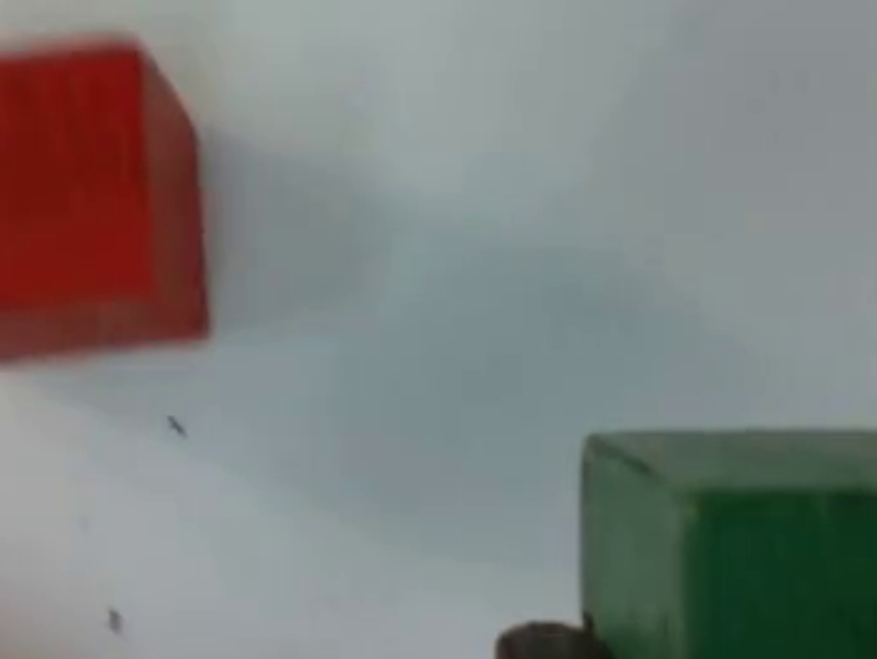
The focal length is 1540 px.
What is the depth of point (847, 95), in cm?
32.5
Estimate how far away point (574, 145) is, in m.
0.33
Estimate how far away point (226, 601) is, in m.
0.32
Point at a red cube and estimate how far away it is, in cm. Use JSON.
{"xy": [49, 229], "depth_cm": 28.6}
